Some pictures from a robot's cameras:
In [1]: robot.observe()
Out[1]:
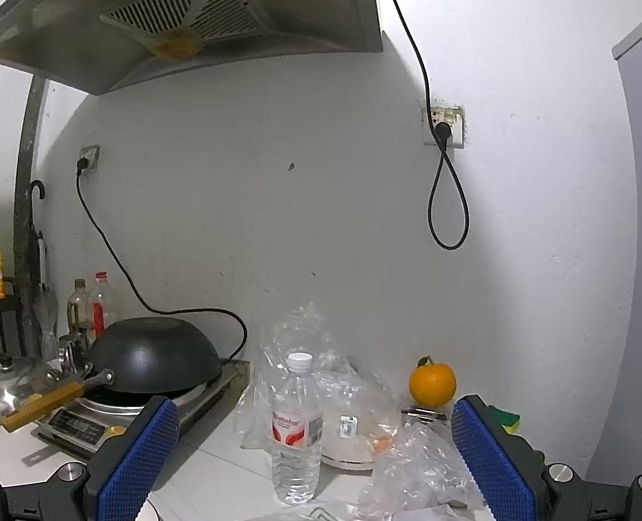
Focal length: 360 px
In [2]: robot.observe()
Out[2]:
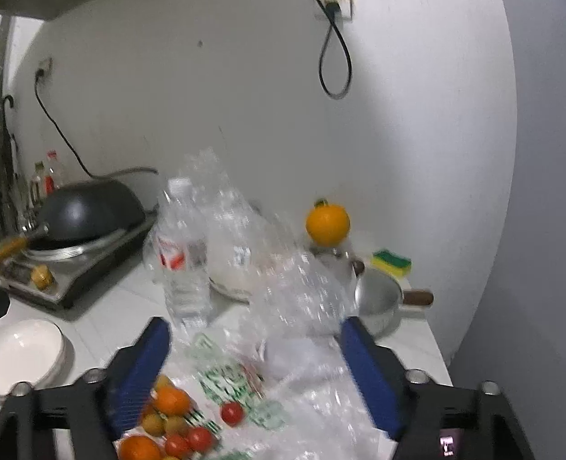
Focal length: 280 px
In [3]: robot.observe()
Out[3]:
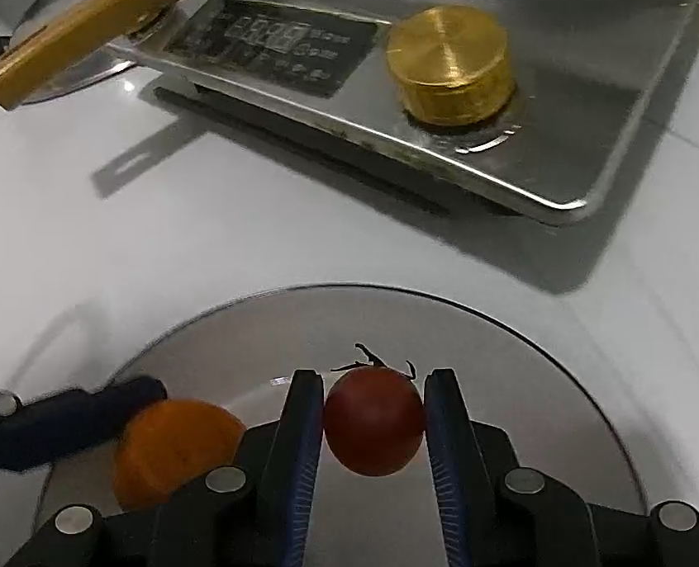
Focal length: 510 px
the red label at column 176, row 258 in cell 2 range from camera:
35 centimeters.
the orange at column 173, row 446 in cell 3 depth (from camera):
12 centimeters.
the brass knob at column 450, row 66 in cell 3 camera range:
13 centimeters.
